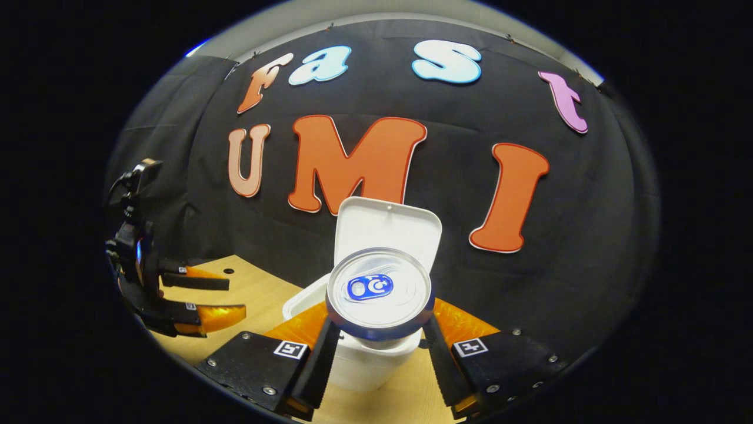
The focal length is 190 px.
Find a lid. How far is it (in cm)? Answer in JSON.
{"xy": [377, 222], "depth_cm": 32.8}
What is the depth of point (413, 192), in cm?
41.3
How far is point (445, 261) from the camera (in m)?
0.450
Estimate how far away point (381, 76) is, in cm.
34.9
